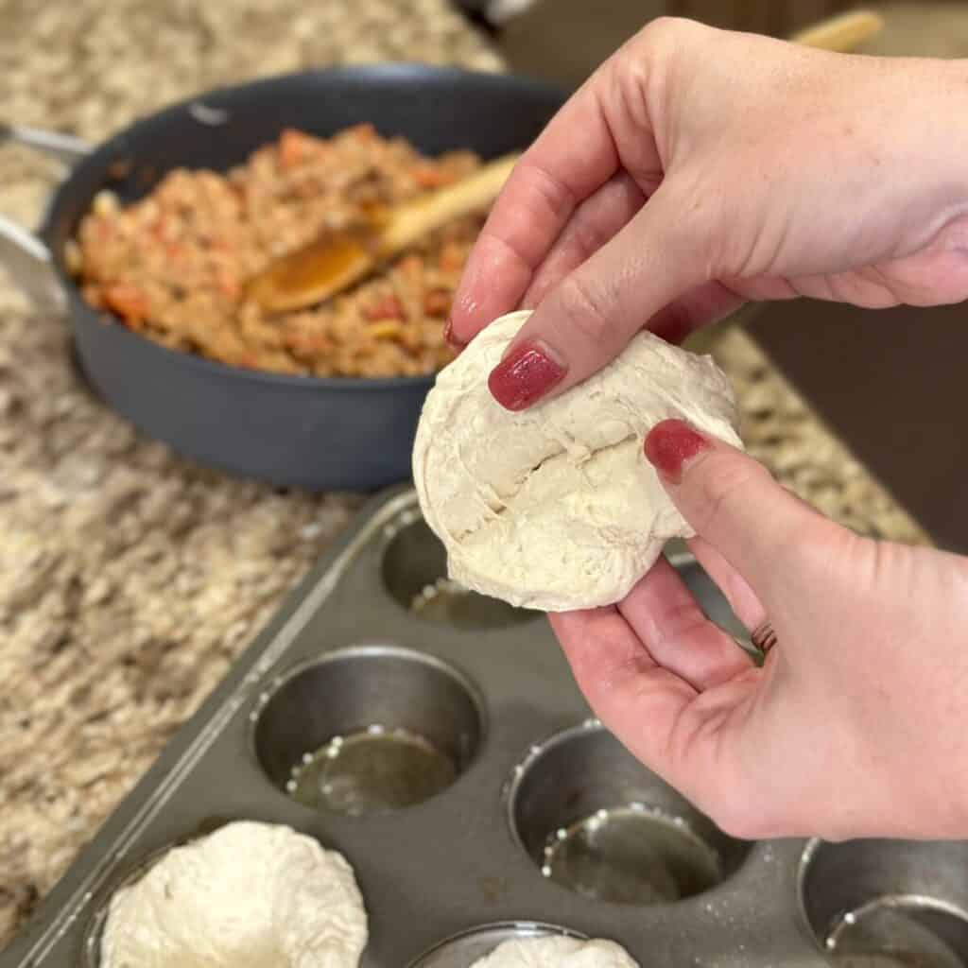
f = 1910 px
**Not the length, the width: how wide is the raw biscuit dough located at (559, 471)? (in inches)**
About 3.3 inches

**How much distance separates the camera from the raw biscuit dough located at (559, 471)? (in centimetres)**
About 53.1 centimetres

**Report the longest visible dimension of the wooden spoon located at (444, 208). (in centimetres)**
About 24.3 centimetres

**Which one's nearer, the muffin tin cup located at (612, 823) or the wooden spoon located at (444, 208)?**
The muffin tin cup

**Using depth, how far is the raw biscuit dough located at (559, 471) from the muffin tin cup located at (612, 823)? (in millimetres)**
About 117 millimetres

